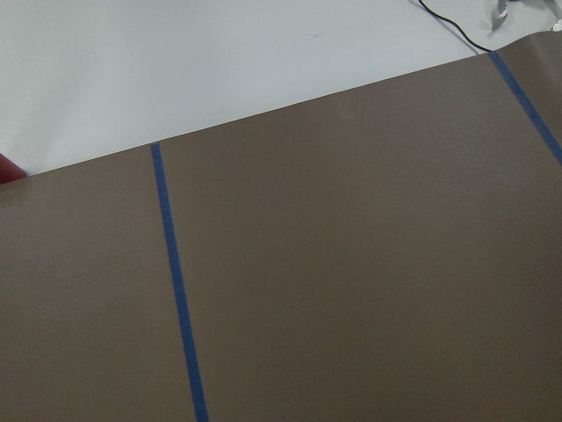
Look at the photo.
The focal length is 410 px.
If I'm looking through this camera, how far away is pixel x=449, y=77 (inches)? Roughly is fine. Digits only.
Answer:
18
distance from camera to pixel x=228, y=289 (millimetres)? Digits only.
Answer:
387
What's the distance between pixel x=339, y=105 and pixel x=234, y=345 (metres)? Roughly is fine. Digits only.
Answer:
0.28
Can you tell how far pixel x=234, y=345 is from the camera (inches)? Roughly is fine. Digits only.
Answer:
14
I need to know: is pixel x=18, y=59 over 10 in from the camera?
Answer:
Yes
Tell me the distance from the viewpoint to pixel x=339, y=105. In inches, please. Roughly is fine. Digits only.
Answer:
18
